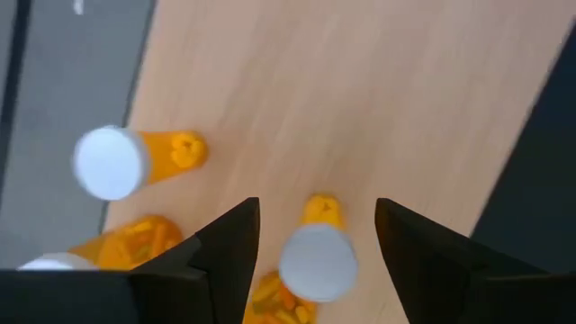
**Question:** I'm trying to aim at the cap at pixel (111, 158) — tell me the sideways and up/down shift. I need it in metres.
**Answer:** Left 0.072m / up 0.023m

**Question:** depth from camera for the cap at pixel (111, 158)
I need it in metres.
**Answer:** About 0.100m

